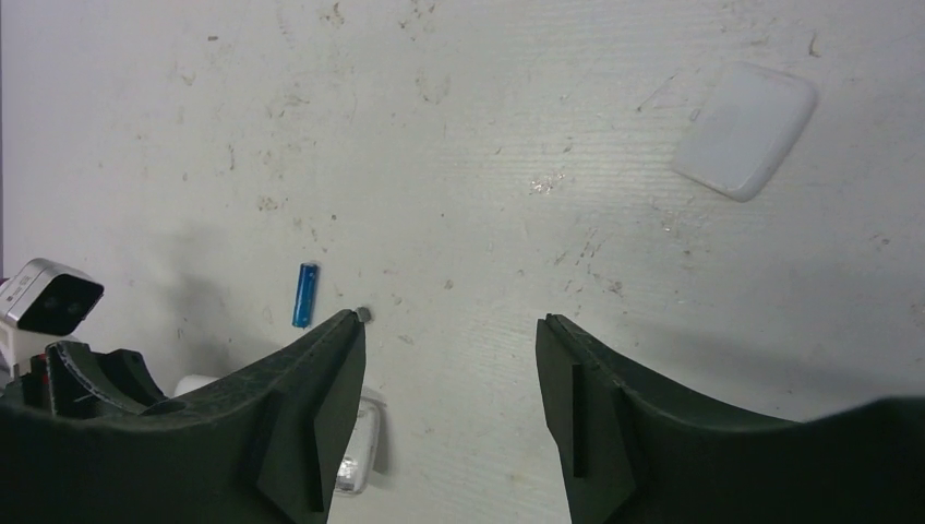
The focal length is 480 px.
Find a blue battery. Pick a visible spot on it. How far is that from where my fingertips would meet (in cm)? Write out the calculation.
Where the fingertips would meet: pixel (449, 319), depth ≈ 14.9 cm
Blue battery: pixel (310, 268), depth ≈ 30.9 cm
Ahead = object depth - fingertip depth = 30.9 - 14.9 = 16.0 cm
Right of the fingertips ≈ -9.4 cm
Down from the fingertips ≈ -1.4 cm
Total distance = sqrt(ahead^2 + right^2 + down^2) = sqrt(16.0^2 + (-9.4)^2 + (-1.4)^2) = 18.6 cm
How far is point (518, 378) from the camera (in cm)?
24.8
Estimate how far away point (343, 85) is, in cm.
29.8
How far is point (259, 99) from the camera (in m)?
0.34
